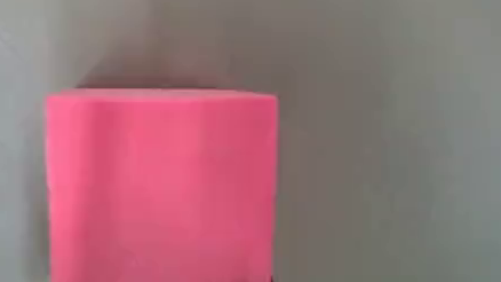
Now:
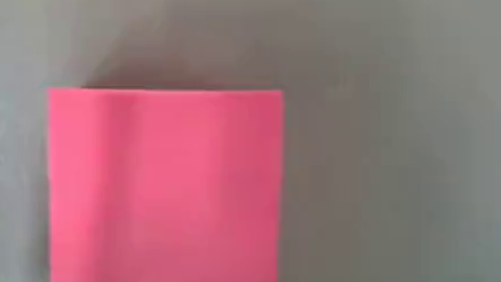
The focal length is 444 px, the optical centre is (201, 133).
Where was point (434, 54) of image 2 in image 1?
out of view
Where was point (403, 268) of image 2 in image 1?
[398, 133]
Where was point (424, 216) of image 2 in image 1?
[419, 80]
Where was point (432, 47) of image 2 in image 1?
out of view
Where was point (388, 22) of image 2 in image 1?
out of view
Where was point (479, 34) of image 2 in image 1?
out of view
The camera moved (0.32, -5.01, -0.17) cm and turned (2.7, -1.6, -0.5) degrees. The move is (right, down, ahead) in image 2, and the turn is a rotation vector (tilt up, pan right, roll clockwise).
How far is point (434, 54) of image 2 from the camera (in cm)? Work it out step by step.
Match in image 1: out of view, so can't triangulate
Estimated depth ≈ 18.9 cm
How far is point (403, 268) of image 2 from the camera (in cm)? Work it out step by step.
Match in image 1: (398, 133)
Lens distortion: small
Corrected for the turn = (398, 133) rotated by (-2.7, 1.6, 0.5) degrees = (413, 156)
Parallax in y = 156 - 268 = -112 px
Pixels from centre = 156 - 133 = 23 px
Depth = (focal length · move down - pixels from centre · move ahead) / parallax = (444 · (-5.01) - 23 · (-0.17)) / (-112) = (-2224.44 - (-3.91)) / (-112) = -2220.53 / (-112) = 19.8 cm
